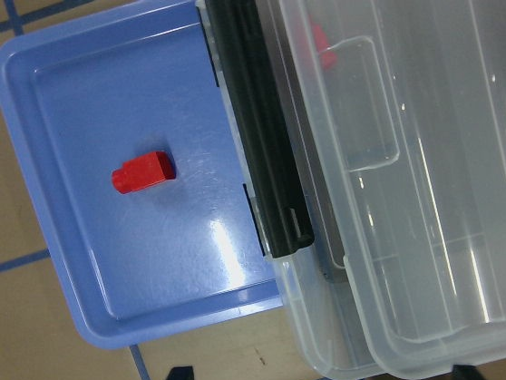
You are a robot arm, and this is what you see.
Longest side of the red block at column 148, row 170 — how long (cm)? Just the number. 6.2
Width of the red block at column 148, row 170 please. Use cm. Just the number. 3.1
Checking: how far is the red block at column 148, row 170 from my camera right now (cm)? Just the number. 42.7
